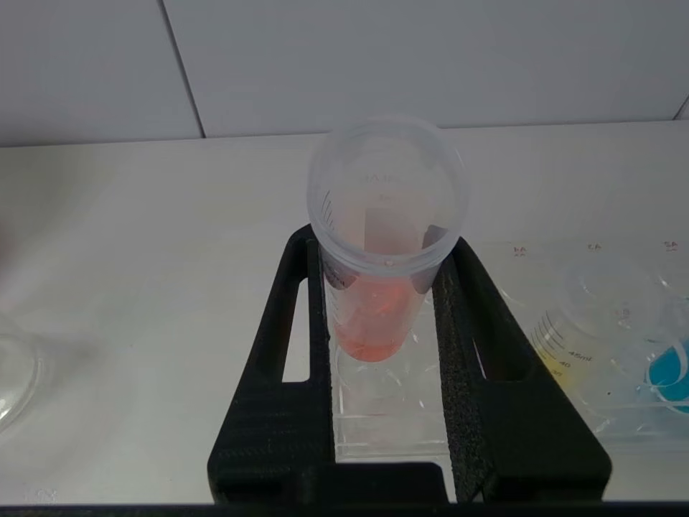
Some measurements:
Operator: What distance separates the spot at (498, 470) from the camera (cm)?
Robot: That's 6.4 cm.
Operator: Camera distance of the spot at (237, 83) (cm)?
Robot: 35.1 cm.
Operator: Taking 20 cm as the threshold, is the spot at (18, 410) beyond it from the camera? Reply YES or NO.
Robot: YES
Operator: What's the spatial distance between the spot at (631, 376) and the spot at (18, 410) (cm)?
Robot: My estimate is 33.1 cm.
